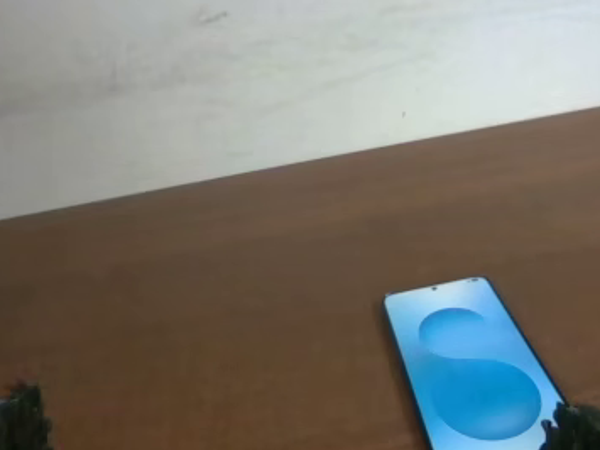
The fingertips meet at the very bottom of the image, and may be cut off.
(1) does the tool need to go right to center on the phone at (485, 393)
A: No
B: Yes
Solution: B
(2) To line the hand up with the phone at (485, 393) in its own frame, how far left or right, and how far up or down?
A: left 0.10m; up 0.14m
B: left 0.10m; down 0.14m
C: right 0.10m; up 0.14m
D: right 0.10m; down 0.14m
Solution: D
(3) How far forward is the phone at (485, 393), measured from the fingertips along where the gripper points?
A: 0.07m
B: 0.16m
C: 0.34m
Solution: B
